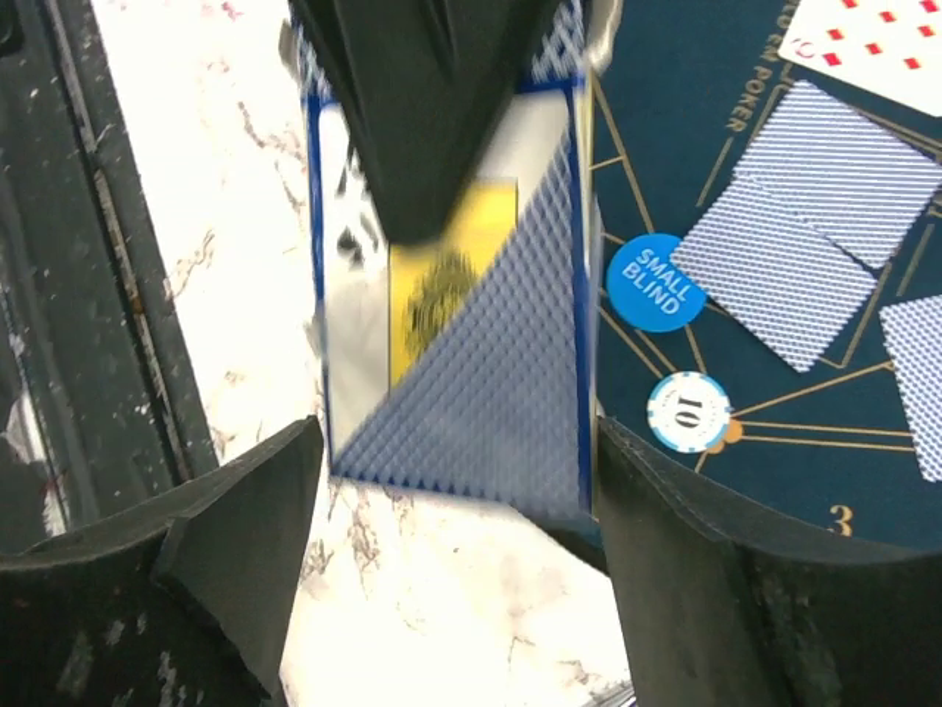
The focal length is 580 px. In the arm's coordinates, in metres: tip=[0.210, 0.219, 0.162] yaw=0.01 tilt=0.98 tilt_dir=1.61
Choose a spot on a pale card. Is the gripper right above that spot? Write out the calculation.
Pale card: at (875, 44)
Where the gripper would land: (453, 433)
Gap right in the picture ~ 0.209 m
Gap up in the picture ~ 0.195 m
Picture right, in the arm's axes = (cos(yaw), sin(yaw)) = (cos(0.01), sin(0.01)) = (1.000, 0.010)
Picture up, in the arm's axes = (-sin(yaw), cos(yaw)) = (-0.010, 1.000)
Move = gap right * picture right + gap up * picture up = 0.209 * (1.000, 0.010) + 0.195 * (-0.010, 1.000) = (0.207, 0.197) m
New position = tip + move = (0.210, 0.219) + (0.207, 0.197) = (0.417, 0.416) m
Distance to move = sqrt(0.207**2 + 0.197**2) = 0.286 m
Lined up (within 0.02 m)? 0.286 >= 0.02, so no
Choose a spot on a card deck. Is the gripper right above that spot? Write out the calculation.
Card deck: at (786, 283)
Where the gripper would land: (453, 433)
Gap right in the picture ~ 0.156 m
Gap up in the picture ~ 0.070 m
Picture right, in the arm's axes = (cos(yaw), sin(yaw)) = (cos(0.01), sin(0.01)) = (1.000, 0.010)
Picture up, in the arm's axes = (-sin(yaw), cos(yaw)) = (-0.010, 1.000)
Move = gap right * picture right + gap up * picture up = 0.156 * (1.000, 0.010) + 0.070 * (-0.010, 1.000) = (0.155, 0.072) m
New position = tip + move = (0.210, 0.219) + (0.155, 0.072) = (0.365, 0.291) m
Distance to move = sqrt(0.155**2 + 0.072**2) = 0.171 m
Lined up (within 0.02 m)? 0.171 >= 0.02, so no
